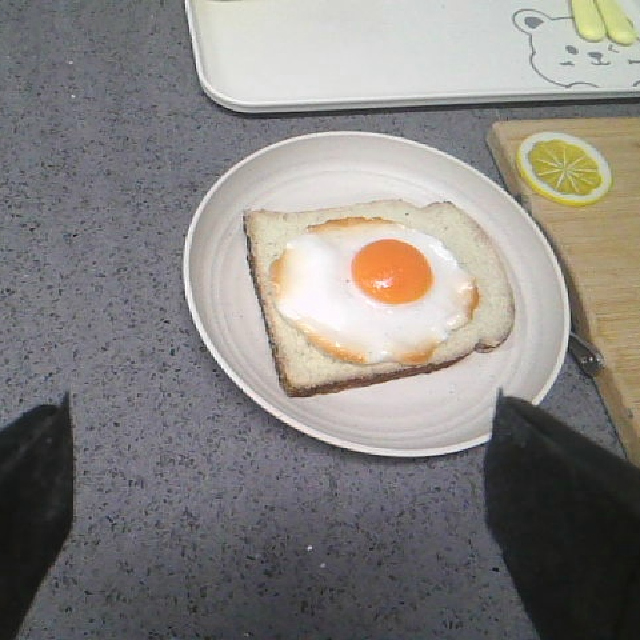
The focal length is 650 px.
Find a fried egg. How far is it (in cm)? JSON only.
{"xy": [375, 290], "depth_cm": 32.6}
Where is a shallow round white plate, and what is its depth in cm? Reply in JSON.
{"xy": [431, 414], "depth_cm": 31.7}
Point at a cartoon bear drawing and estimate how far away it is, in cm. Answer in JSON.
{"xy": [571, 60], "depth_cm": 48.8}
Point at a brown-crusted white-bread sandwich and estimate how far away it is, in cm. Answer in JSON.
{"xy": [307, 370], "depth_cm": 30.7}
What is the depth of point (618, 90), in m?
0.466
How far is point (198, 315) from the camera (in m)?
0.304
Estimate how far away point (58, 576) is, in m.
0.263
